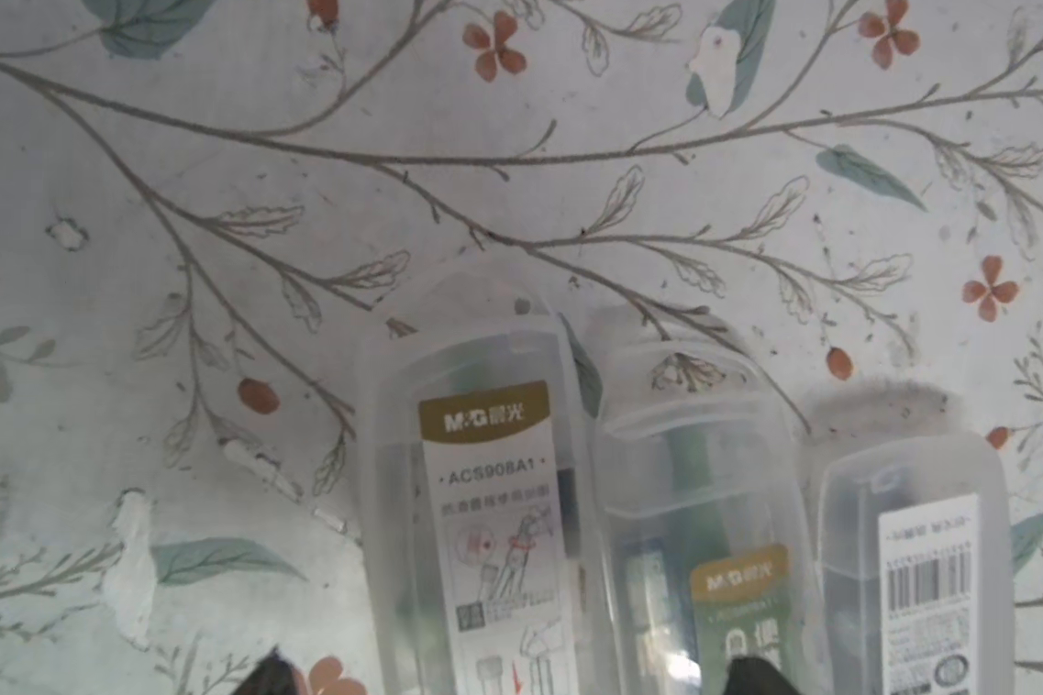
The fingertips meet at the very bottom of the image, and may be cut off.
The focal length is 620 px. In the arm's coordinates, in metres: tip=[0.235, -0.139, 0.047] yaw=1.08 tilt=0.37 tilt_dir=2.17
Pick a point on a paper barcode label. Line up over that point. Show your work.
Paper barcode label: at (922, 582)
Going straight down, the gripper lands at: (507, 602)
Gap right in the image: about 0.091 m
Gap up in the image: about -0.006 m, after correcting for the viewing angle (in raw pixels, the point is above the landing spot)
Image right, in the arm's axes = (cos(yaw), sin(yaw)) = (cos(1.08), sin(1.08)) = (0.471, 0.882)
Image up, in the arm's axes = (-sin(yaw), cos(yaw)) = (-0.882, 0.471)
Move = gap right * image right + gap up * image up = 0.091 * (0.471, 0.882) + (-0.006) * (-0.882, 0.471) = (0.048, 0.077) m
New position = tip + move = (0.235, -0.139) + (0.048, 0.077) = (0.283, -0.062) m
Distance to move = sqrt(0.048^2 + 0.077^2) = 0.091 m
Lined up before moving (within 0.02 m)? 0.091 >= 0.02, so no
